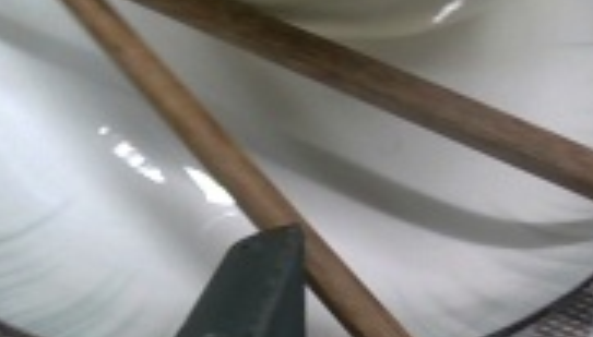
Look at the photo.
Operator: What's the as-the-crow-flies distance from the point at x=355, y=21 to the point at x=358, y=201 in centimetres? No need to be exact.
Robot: 4 centimeters
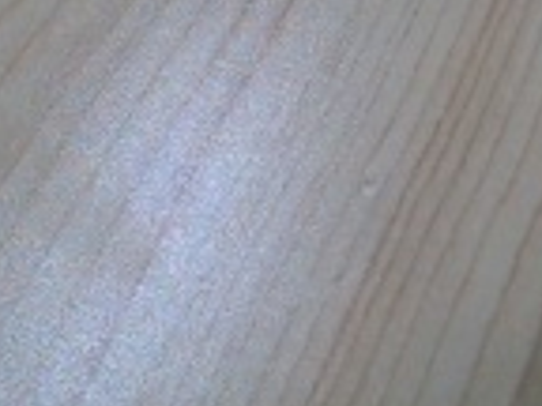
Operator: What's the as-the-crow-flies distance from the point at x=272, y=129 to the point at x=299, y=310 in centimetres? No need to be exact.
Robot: 3 centimeters
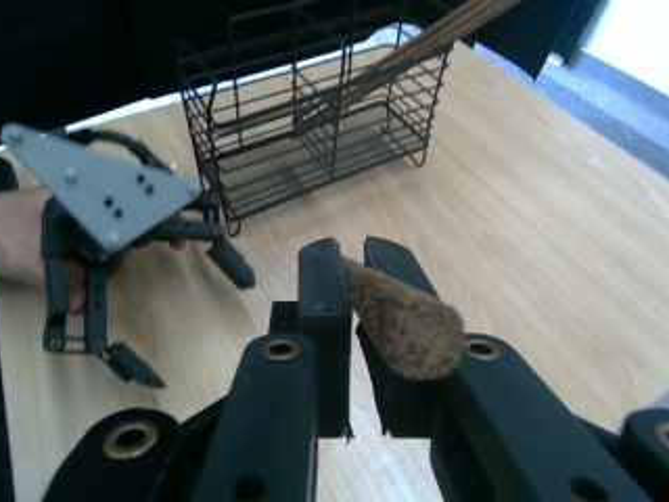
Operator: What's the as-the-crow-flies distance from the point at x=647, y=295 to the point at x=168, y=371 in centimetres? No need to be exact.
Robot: 37 centimeters
